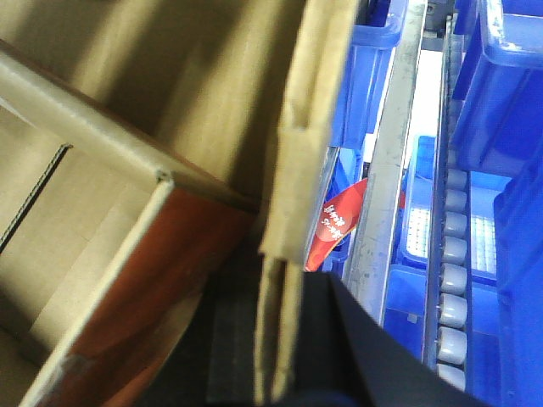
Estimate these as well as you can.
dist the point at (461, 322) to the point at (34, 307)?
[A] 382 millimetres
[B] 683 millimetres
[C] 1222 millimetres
A
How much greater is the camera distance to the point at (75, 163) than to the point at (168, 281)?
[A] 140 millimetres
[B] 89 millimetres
A
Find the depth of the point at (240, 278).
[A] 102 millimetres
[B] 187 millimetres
A
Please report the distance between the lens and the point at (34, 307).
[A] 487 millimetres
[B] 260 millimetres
B
